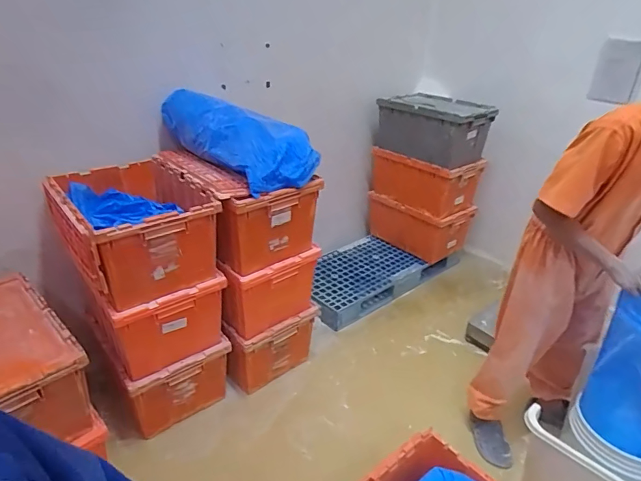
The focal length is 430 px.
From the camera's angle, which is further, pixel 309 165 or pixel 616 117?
pixel 309 165

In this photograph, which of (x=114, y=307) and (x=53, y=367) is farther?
(x=114, y=307)

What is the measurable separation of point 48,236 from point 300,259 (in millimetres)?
1102

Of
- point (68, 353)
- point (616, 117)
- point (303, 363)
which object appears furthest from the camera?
point (303, 363)

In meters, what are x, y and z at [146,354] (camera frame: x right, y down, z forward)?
(-0.638, 0.418, 1.584)

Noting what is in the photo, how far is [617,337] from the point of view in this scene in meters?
1.298

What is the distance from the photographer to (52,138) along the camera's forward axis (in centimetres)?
151.9

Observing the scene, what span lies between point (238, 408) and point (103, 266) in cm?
98.7

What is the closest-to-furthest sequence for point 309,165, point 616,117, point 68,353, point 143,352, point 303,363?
point 616,117 → point 68,353 → point 143,352 → point 309,165 → point 303,363

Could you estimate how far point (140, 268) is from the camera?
142.7 centimetres

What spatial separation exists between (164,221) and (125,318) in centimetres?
35.9

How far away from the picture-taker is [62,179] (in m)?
1.693

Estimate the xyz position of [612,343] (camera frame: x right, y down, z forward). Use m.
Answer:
(0.901, 0.318, 1.332)

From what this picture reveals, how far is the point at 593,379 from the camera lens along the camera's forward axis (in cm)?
145.8

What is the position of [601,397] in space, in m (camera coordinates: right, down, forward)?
(0.900, 0.502, 1.382)

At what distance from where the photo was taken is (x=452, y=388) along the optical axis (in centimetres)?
205.5

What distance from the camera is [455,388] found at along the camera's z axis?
2.048 m

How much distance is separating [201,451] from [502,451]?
1.214m

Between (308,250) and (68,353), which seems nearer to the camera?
(68,353)

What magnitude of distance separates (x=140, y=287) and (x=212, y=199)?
1.260 feet

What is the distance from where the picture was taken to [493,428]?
1782 mm

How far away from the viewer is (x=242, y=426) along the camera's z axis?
1887 mm

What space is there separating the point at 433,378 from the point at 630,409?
936 millimetres
